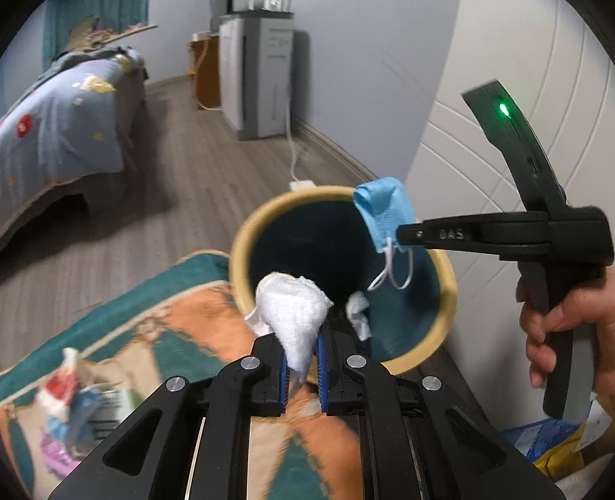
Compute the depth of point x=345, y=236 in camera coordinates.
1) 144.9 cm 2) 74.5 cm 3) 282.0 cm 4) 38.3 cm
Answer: 4) 38.3 cm
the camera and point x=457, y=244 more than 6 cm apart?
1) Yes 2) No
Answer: 1) Yes
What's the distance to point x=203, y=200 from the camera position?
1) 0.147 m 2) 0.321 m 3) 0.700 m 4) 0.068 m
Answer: 3) 0.700 m
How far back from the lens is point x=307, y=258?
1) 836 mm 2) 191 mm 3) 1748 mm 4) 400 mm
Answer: 4) 400 mm
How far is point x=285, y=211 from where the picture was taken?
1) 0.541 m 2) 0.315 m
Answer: 2) 0.315 m
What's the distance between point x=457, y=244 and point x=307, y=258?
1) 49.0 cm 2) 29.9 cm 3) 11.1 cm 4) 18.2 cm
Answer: 2) 29.9 cm
